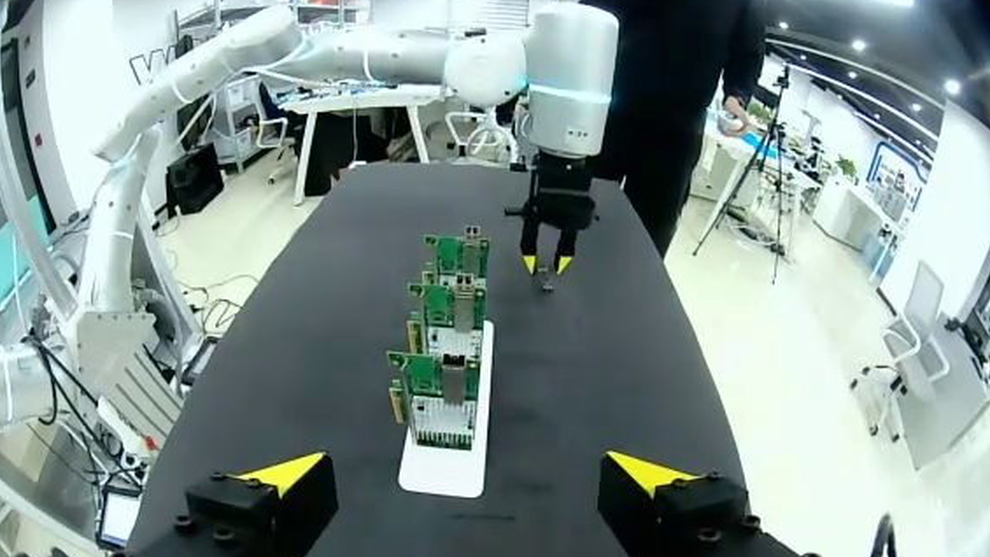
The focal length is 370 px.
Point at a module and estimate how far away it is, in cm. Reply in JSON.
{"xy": [433, 393], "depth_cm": 26.4}
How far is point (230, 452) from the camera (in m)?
0.326
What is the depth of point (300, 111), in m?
1.900
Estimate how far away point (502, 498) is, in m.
0.319
